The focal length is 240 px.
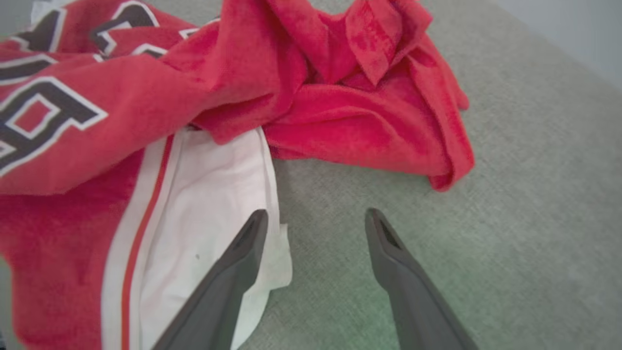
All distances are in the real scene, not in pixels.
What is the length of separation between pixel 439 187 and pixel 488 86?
0.10 meters

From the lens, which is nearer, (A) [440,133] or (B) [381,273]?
(B) [381,273]

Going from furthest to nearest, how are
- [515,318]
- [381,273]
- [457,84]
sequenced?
[457,84], [515,318], [381,273]

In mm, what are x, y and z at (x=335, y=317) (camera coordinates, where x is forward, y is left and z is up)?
(127, -13, -76)

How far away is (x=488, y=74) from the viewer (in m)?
0.18

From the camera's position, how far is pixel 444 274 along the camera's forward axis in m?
0.13

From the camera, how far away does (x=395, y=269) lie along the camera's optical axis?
0.08 m

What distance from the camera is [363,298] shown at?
5.06 inches

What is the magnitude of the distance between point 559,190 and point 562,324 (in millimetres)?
79

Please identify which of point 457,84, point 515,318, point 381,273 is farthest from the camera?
point 457,84

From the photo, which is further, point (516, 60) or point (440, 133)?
point (516, 60)

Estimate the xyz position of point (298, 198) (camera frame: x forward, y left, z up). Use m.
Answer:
(0.148, 0.007, -0.015)

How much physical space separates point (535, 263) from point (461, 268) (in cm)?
4.4

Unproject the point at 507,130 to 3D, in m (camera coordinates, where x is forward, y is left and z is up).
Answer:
(0.161, -0.135, 0.031)

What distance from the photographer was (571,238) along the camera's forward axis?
0.14 m

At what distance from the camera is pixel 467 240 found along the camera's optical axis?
0.444 ft

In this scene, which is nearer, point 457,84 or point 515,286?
point 515,286

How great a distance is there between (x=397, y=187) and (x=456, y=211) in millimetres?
37

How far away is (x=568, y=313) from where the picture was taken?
122 millimetres

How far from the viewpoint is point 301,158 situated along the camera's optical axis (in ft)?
0.51

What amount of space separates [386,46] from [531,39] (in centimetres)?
18.0

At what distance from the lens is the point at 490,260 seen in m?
0.13

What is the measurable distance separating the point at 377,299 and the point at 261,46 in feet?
0.47
